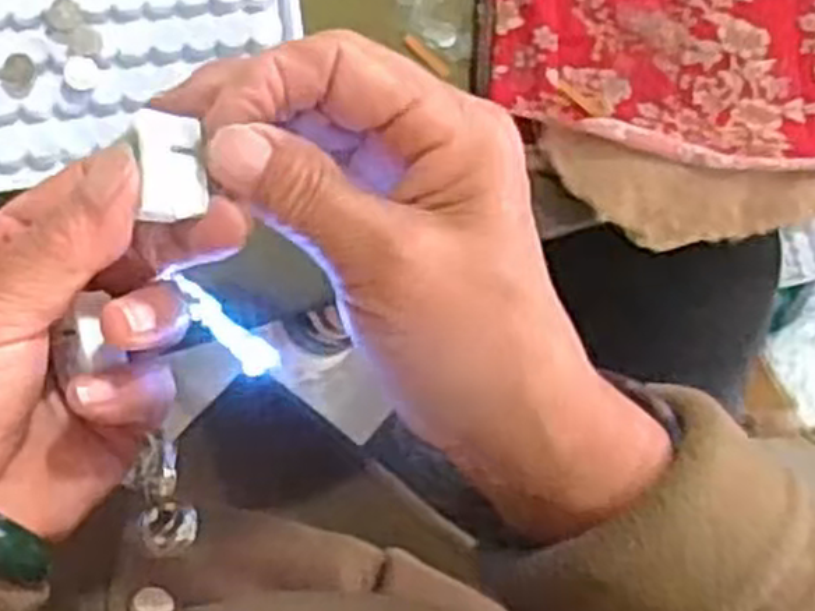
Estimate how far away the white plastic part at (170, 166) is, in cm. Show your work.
Opposite edges: (159, 110), (169, 225)
Real size: about 2.9 cm
Size in pixels = sqrt((169 - 159)^2 + (225 - 110)^2) = 115 px
Focal length: about 1060 px
Depth = focal length * real size / size in pixels = 1060 * 2.9 / 115 = 26.7 cm
